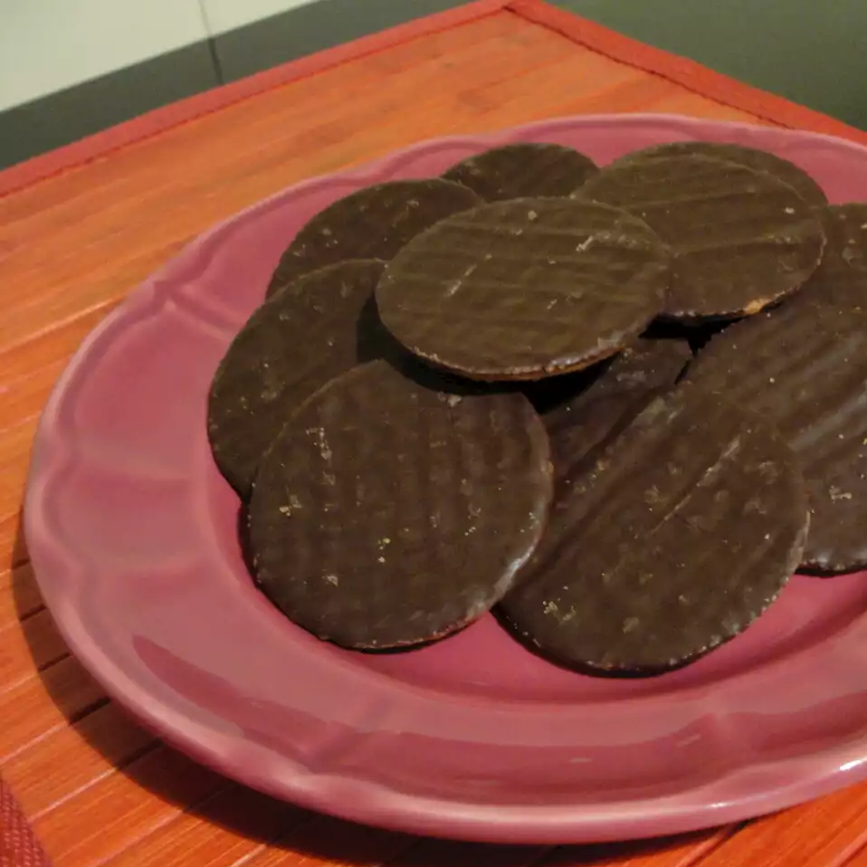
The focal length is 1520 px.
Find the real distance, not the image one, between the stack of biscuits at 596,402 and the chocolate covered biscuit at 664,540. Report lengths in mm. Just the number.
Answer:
39
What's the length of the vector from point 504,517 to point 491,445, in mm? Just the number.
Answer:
17
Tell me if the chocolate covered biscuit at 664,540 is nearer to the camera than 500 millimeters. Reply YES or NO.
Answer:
YES.
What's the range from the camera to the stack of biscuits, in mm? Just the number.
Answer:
335
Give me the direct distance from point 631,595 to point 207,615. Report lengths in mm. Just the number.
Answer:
86
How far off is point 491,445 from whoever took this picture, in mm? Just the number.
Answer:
322
